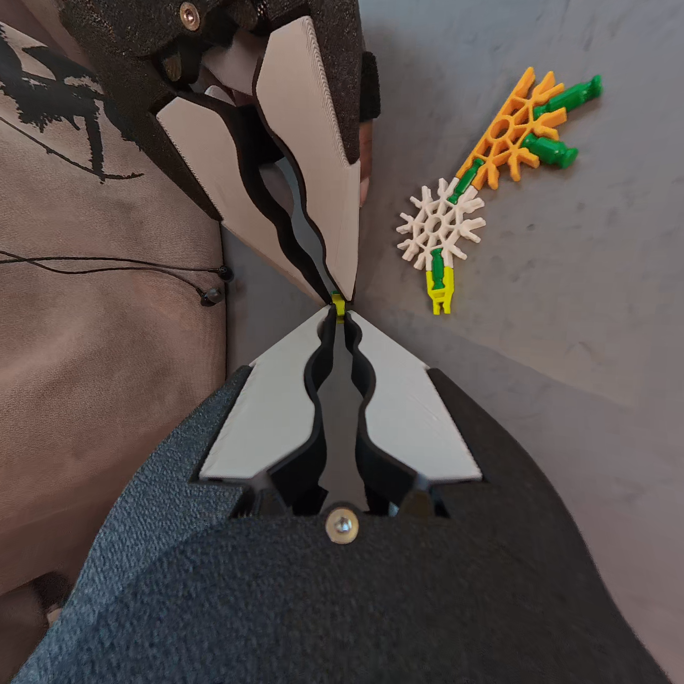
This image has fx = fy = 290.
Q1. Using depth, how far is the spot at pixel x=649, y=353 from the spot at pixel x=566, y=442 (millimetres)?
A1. 37 mm

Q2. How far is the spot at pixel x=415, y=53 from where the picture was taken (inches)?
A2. 5.3 in

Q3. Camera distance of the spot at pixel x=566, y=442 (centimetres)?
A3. 9.8 cm

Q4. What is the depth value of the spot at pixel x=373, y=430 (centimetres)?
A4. 7.5 cm

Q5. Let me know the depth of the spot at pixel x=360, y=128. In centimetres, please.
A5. 12.3 cm

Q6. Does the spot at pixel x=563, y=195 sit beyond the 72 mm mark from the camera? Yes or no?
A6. yes

